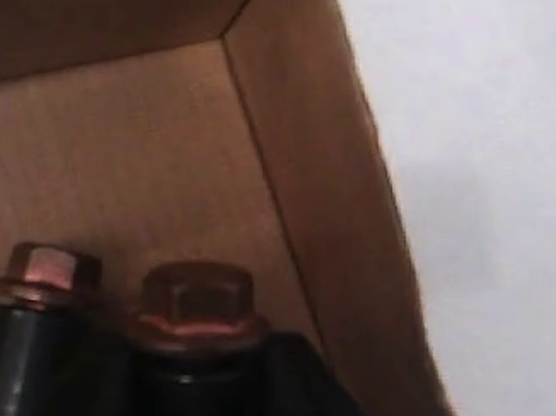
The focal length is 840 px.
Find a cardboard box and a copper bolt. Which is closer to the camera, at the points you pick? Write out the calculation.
Cardboard box: pixel (127, 87), depth ~ 16.9 cm
Copper bolt: pixel (46, 275), depth ~ 13.9 cm
Depths: 13.9 < 16.9
Closer to the camera: copper bolt
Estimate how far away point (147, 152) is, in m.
0.167
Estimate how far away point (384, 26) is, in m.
0.187
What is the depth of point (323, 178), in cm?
14.4
